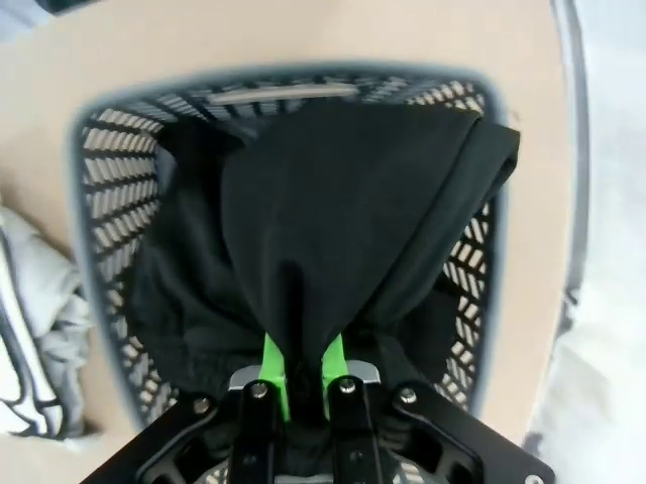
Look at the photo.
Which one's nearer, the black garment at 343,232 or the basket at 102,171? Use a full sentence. Comparing how far the black garment at 343,232 and the basket at 102,171 are from the camera, the nearer is the black garment.
